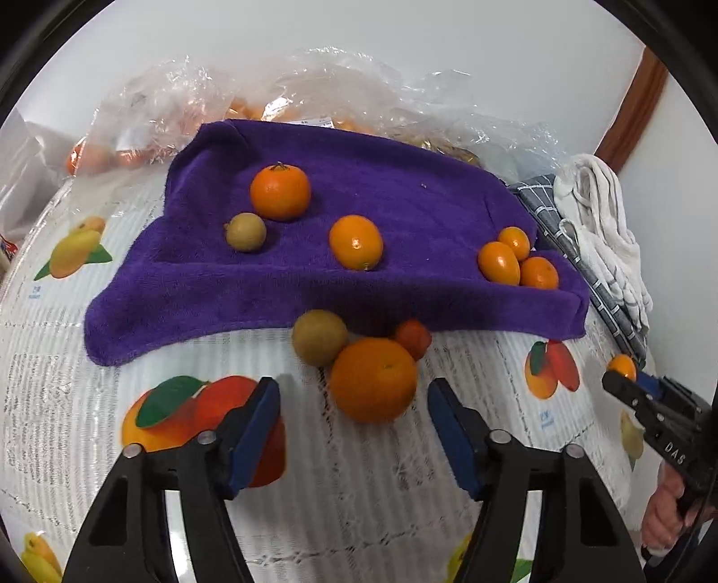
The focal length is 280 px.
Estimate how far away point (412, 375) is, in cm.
11.7
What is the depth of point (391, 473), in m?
0.112
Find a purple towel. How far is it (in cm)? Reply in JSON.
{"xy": [180, 284], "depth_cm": 10.3}
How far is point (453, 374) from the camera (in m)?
0.153
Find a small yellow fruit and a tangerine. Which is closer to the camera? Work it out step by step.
Small yellow fruit: pixel (245, 233), depth ~ 14.6 cm
Tangerine: pixel (372, 381), depth ~ 10.8 cm
Comparison: 10.8 < 14.6
Closer: tangerine
